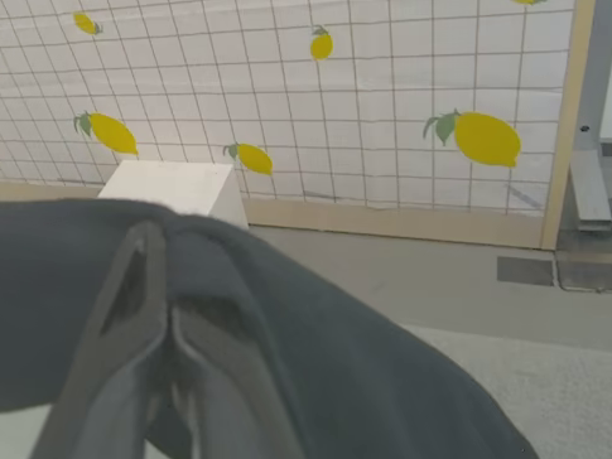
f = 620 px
Let me know whether point 579,261 is farther from the camera than 600 millimeters. Write 1 for yes and 0 for no.

1

What's the camera depth reading for point 574,300 (millimetres)? Roughly is fine.

926

Where along the depth axis is point 172,143, counting from the camera (millimetres)? Roughly is fine.

1016

